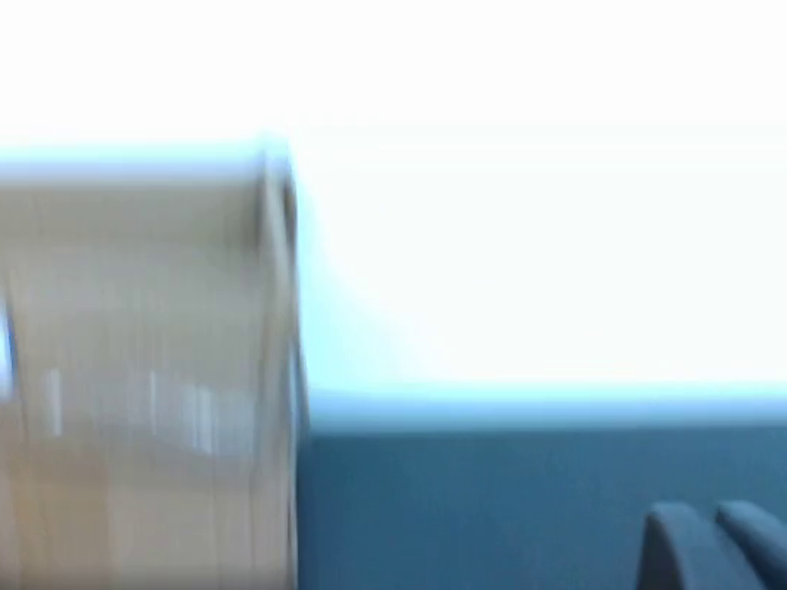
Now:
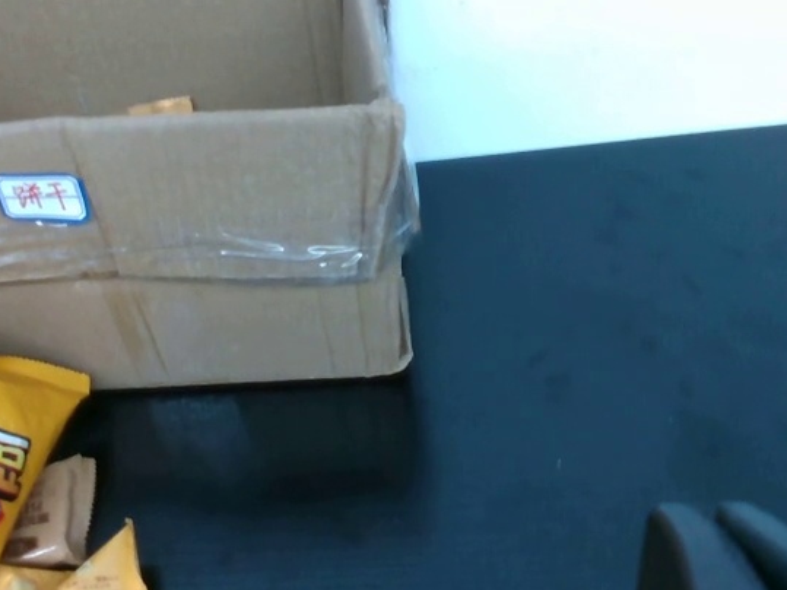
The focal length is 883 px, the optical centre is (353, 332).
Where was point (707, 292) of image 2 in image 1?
[566, 503]
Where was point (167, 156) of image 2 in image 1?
[93, 300]
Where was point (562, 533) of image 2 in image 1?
out of view
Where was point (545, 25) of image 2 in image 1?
[425, 280]
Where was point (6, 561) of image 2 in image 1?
out of view
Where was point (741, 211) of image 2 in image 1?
[593, 443]
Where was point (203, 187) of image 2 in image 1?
[121, 331]
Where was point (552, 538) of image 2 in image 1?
out of view
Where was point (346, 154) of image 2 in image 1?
[250, 310]
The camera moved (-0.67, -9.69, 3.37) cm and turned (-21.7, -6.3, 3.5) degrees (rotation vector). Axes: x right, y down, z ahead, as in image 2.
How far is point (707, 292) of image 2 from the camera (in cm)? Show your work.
In image 1: (566, 503)
Lens distortion: small
Corrected for the turn = (566, 503) rotated by (21.7, 6.3, -3.5) degrees = (674, 147)
Disparity in y = 147 - 292 = -145 px
Pixels from centre = 147 - 332 = -185 px
Depth = (focal length · move down - pixels from centre · move ahead) / disparity = (883 · (-9.69) - (-185) · 3.37) / (-145) = (-8556.27 - (-623.45)) / (-145) = -7932.82 / (-145) = 54.7 cm
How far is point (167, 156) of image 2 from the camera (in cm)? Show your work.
In image 1: (93, 300)
Lens distortion: small
Corrected for the turn = (93, 300) rotated by (21.7, 6.3, -3.5) degrees = (167, -36)
Disparity in y = -36 - 156 = -192 px
Pixels from centre = -36 - 332 = -368 px
Depth = (focal length · move down - pixels from centre · move ahead) / disparity = (883 · (-9.69) - (-368) · 3.37) / (-192) = (-8556.27 - (-1240.16)) / (-192) = -7316.11 / (-192) = 38.1 cm
